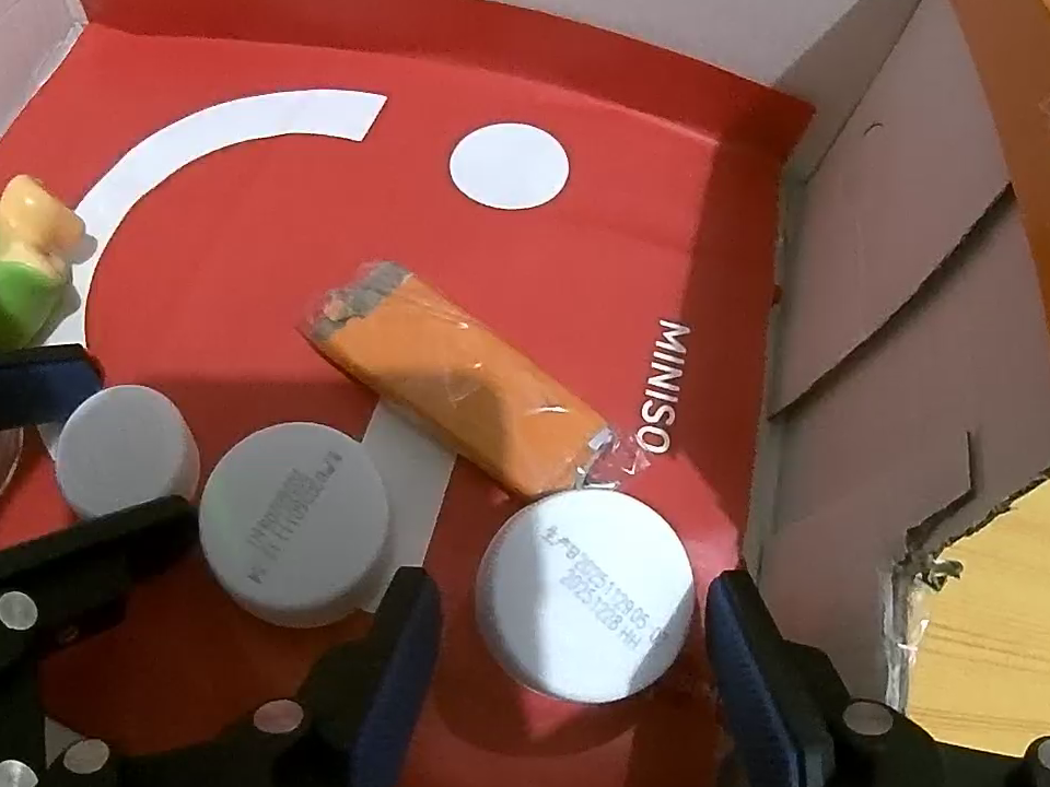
Query: Using the usual image convention with the origin at the top-left corner, which has a smaller row index: the stamped white jar or the soft orange packet at (465,386)? Return JSON.
Result: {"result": "the soft orange packet"}
Query: Measuring distance in pixels from the image's bottom edge, which of the soft orange packet at (465,386) or the stamped white jar is farther? Return JSON.
Result: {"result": "the soft orange packet"}
